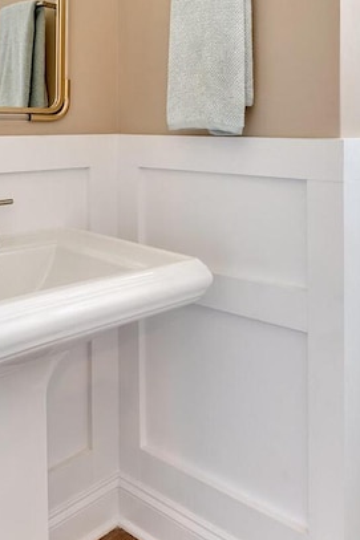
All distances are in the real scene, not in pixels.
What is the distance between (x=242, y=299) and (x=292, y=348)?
162mm

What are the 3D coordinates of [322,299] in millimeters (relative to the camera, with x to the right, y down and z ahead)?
(300, 56, 1248)

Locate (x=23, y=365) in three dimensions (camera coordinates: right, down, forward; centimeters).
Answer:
(-27, 16, 116)

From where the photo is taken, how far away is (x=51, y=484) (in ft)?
5.58

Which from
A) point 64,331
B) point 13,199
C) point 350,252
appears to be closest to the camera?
point 64,331

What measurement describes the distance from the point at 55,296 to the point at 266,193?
0.54 metres

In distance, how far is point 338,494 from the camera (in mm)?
1318

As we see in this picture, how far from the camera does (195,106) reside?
133 cm

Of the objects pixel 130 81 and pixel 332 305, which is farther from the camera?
pixel 130 81

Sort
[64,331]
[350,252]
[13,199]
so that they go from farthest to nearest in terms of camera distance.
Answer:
[13,199] > [350,252] > [64,331]

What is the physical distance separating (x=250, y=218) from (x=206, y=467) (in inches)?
26.0

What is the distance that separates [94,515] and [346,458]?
0.82m

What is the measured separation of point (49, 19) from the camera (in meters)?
1.46

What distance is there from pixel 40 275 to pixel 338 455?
754mm

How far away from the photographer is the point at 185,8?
1.32 m

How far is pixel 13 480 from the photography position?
4.17 ft

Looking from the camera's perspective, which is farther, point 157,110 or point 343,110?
point 157,110

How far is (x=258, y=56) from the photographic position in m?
1.26

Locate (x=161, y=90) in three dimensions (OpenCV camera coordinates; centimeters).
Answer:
(-5, -48, 152)

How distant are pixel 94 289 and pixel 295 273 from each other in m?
0.47

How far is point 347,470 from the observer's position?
1.30 m

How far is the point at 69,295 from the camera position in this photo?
3.38ft

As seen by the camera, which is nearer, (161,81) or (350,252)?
(350,252)
